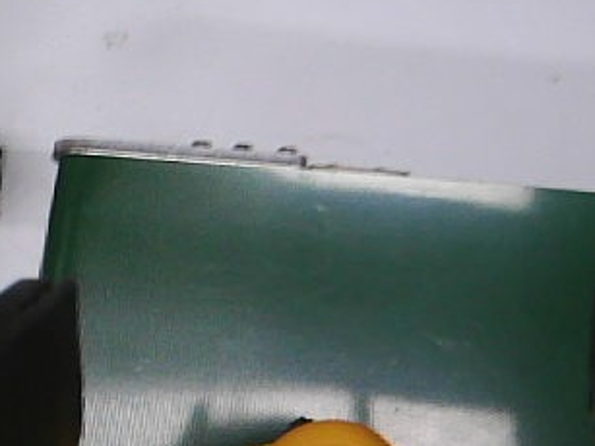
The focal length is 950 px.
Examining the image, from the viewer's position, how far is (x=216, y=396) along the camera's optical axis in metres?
0.286

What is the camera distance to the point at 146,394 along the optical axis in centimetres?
28.5

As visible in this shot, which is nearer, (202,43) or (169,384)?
(169,384)

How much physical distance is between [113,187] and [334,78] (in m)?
0.117

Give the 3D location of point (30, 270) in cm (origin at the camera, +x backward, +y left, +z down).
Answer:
(-35.6, 9.7, 1.7)

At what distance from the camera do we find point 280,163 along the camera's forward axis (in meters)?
0.298

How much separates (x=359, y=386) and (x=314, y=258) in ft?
0.130

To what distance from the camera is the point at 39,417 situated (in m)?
0.106

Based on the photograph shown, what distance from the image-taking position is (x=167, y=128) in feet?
1.211

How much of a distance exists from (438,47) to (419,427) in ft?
0.535

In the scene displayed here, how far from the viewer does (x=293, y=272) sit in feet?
0.960

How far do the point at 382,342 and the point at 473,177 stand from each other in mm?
104

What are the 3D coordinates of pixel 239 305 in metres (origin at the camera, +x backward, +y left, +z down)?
(-0.291, 0.017, 0.024)

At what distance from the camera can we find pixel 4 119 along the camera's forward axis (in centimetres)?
36.8

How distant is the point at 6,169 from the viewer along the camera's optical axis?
0.363 m

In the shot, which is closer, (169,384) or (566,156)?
(169,384)

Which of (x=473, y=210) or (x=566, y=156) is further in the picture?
(x=566, y=156)

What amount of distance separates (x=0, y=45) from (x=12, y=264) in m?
0.088

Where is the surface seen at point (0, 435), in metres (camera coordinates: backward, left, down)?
(-0.096, 0.028, 0.020)

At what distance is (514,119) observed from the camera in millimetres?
374

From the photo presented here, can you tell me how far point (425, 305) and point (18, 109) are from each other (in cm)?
17.9
